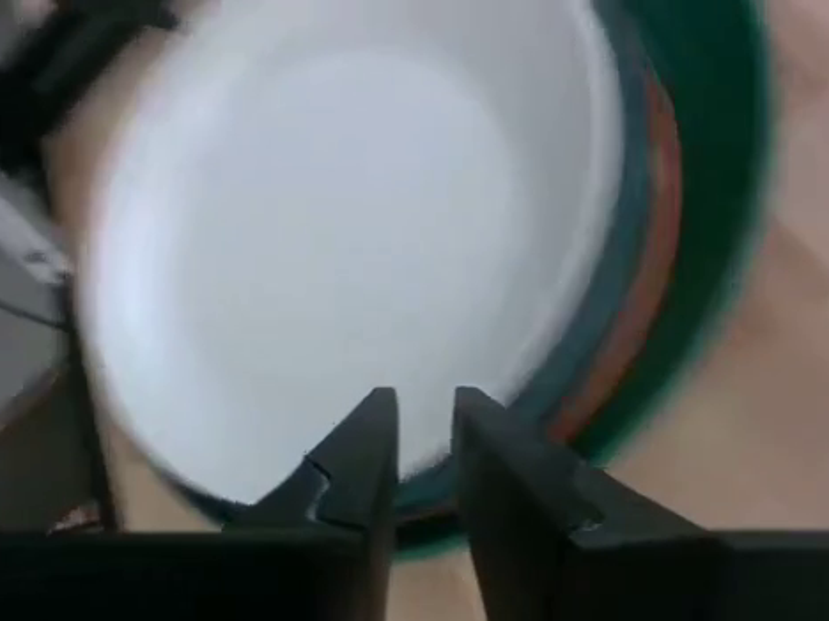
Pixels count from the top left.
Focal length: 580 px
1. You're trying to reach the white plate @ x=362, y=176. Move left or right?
left
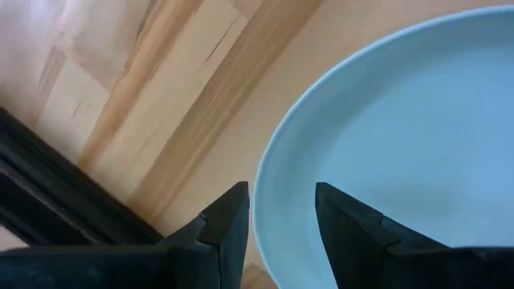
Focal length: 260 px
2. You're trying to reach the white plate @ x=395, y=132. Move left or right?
right
